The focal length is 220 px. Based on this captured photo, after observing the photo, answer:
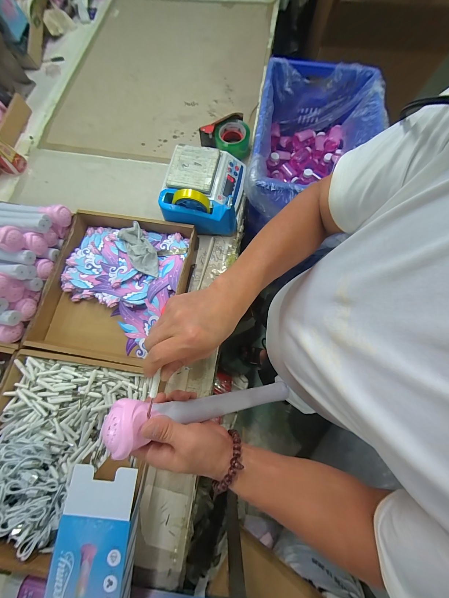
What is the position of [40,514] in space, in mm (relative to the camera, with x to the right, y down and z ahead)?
(-356, 413, 426)

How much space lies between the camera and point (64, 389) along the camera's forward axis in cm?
50.6

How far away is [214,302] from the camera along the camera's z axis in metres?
0.242

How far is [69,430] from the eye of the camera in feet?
1.601

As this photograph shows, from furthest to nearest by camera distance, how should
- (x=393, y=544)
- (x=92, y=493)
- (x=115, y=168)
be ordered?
(x=115, y=168) > (x=92, y=493) > (x=393, y=544)

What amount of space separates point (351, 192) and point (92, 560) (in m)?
0.623

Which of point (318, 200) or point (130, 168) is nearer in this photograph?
point (318, 200)

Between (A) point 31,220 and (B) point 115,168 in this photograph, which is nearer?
(A) point 31,220

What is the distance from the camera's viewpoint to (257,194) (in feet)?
1.935

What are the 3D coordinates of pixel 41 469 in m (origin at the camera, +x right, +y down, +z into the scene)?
(-0.386, 0.357, 0.463)

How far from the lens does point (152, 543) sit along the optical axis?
460 millimetres

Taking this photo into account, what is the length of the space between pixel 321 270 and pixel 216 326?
17.1 centimetres

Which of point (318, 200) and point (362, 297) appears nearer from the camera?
point (362, 297)

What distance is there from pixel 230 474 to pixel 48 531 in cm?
47.4

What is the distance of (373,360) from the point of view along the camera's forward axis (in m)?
0.207

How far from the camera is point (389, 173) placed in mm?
205

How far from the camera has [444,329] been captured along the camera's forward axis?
0.155 meters

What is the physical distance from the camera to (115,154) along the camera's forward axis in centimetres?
72.2

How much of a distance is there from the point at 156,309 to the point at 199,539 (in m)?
0.779

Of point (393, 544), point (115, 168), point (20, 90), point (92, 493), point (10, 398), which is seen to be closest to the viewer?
point (393, 544)

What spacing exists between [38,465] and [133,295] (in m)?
0.401

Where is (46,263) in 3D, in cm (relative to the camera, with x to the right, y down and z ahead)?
(-45.4, -9.1, 55.4)

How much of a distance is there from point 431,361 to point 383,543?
0.206 meters
